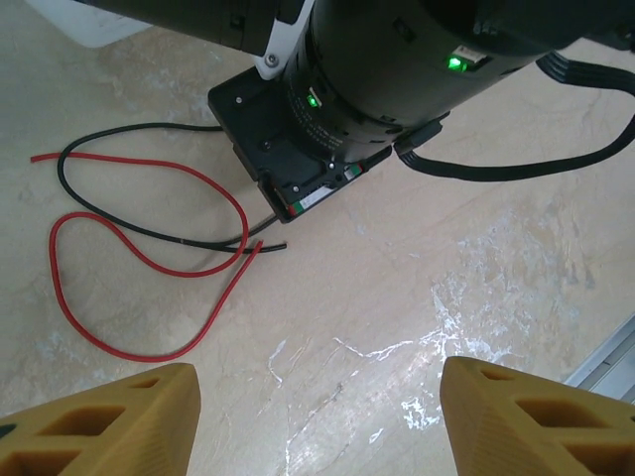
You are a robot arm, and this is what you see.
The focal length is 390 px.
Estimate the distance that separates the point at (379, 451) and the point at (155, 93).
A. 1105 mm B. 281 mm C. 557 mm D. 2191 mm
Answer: B
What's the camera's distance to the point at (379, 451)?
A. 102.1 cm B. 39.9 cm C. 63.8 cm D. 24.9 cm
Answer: D
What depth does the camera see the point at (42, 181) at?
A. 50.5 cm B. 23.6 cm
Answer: B
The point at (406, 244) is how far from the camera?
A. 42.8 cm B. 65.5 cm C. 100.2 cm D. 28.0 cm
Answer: D
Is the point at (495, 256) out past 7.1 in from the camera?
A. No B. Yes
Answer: B
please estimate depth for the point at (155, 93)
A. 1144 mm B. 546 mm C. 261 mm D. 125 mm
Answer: C
